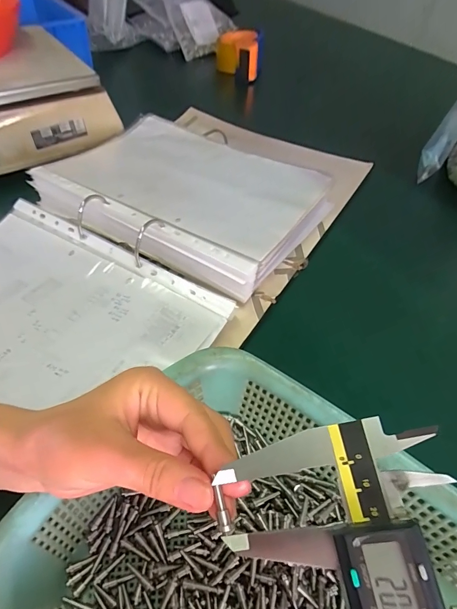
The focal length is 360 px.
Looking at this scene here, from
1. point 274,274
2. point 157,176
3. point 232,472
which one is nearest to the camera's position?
point 232,472

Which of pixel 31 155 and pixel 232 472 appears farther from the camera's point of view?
pixel 31 155

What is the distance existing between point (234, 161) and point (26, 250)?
29.9 centimetres

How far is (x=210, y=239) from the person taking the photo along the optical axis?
0.392 meters

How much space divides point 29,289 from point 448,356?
21.28 inches

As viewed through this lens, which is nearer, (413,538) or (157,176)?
(413,538)

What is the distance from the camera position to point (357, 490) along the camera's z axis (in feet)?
0.419

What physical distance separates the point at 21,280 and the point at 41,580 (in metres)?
0.286

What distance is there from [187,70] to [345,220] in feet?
1.922

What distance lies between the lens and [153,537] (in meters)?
0.220

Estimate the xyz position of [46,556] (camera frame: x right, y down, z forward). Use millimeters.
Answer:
(-111, 154, 189)

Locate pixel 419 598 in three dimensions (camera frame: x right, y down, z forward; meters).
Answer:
(0.061, 0.095, 0.106)

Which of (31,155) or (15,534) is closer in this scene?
(15,534)

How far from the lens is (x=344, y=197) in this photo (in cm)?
54.6

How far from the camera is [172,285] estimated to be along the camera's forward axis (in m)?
0.374

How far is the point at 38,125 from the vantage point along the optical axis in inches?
19.58

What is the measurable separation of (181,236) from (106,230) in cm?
10.0

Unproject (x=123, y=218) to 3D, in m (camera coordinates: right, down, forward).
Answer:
(-0.121, -0.091, 0.415)

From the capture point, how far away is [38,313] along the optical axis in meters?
0.342

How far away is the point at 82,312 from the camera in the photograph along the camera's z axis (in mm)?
349

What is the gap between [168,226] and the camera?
398mm

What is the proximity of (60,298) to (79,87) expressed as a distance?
1.022 ft

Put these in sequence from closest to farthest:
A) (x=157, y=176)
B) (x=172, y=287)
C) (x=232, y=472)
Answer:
(x=232, y=472)
(x=172, y=287)
(x=157, y=176)
